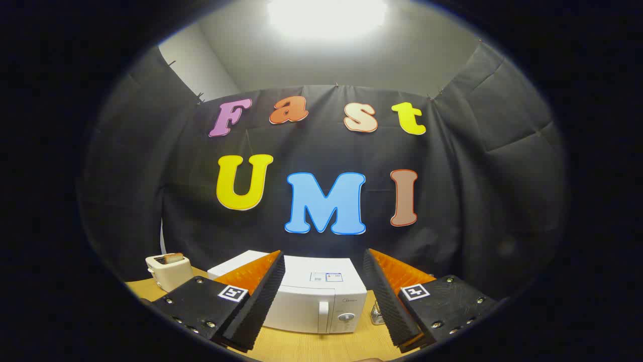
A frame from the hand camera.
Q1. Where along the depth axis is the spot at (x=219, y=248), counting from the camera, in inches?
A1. about 24.5 inches

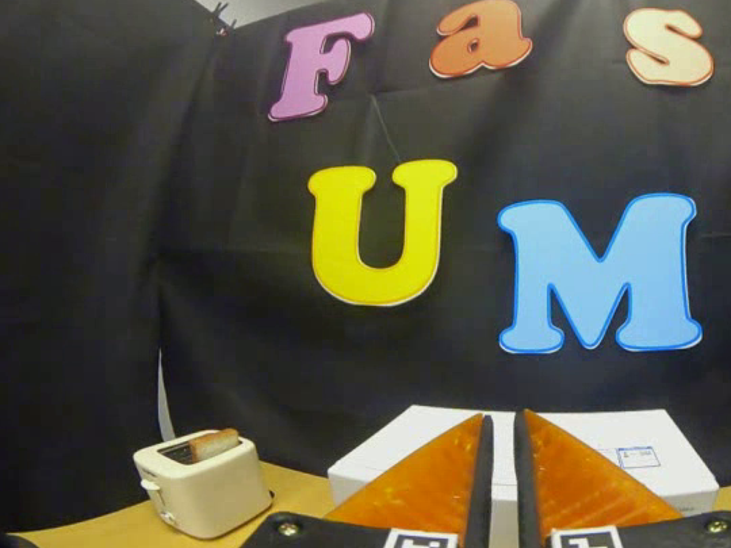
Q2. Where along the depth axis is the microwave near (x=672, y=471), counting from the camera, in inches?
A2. about 12.9 inches

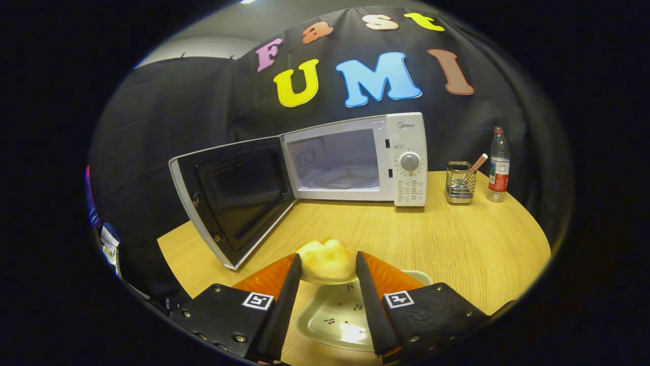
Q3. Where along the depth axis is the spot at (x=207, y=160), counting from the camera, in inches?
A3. about 8.1 inches

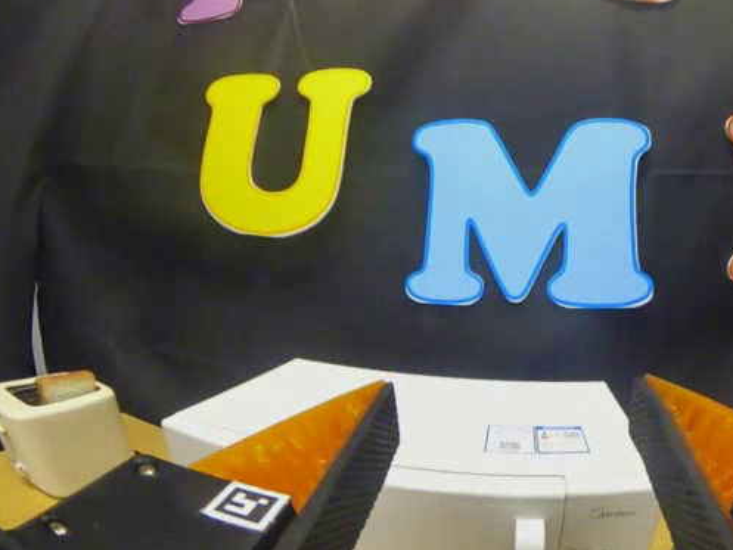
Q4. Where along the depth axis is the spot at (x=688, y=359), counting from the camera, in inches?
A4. about 21.6 inches

